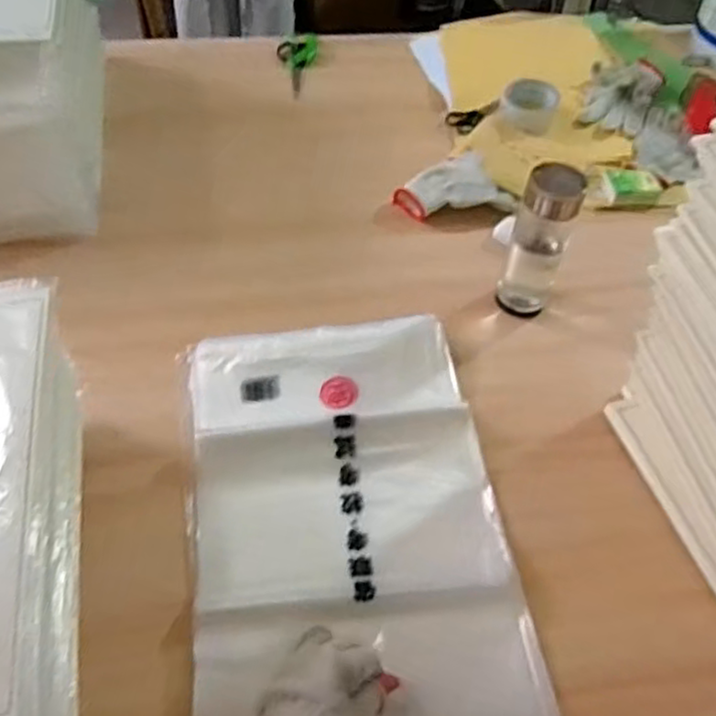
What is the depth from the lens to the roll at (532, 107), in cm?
109.4
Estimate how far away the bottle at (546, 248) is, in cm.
81.1
